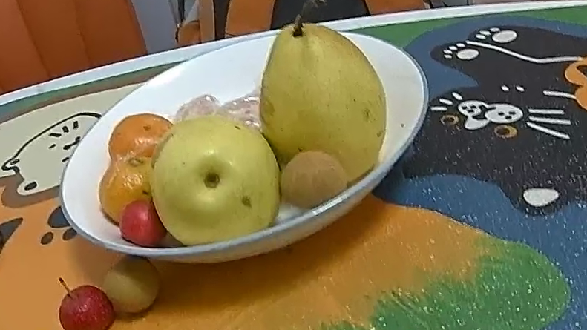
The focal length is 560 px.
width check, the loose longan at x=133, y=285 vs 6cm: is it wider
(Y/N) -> N
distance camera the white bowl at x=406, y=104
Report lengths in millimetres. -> 268
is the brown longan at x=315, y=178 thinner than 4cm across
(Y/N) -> Y
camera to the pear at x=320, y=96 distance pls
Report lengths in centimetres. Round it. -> 23
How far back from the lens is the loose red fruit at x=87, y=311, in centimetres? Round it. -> 25
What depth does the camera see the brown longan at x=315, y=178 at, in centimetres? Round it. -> 23
